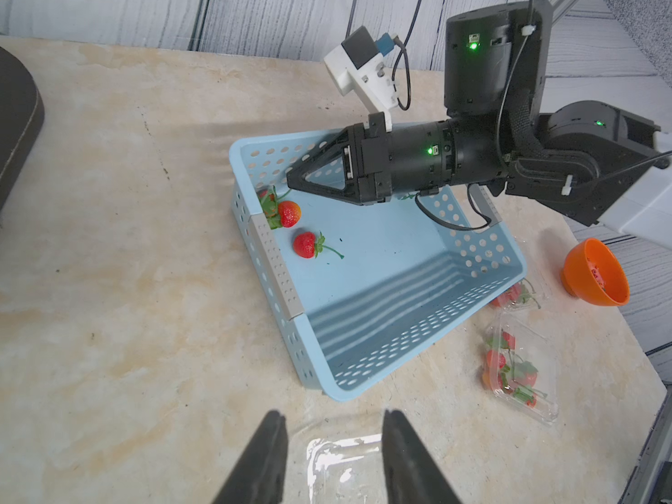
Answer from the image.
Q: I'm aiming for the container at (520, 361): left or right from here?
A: It's right for the container at (520, 361).
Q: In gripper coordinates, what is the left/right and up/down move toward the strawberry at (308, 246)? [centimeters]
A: It's 1.4 cm left and 5.8 cm down.
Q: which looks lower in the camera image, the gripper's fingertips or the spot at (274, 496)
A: In the camera image, the spot at (274, 496) appears lower than the gripper's fingertips.
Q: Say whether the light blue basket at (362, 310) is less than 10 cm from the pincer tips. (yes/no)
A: no
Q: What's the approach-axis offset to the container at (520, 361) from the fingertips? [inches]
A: Around 8.7 in forward.
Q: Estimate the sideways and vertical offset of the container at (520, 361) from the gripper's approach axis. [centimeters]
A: The gripper should go 25.3 cm right and 21.6 cm down.
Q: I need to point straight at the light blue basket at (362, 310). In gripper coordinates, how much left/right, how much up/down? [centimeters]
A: Move 4.4 cm right and 12.3 cm down.
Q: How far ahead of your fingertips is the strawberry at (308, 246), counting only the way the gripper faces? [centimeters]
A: The strawberry at (308, 246): 21.6 cm.
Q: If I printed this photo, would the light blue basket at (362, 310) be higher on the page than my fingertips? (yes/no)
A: Yes.
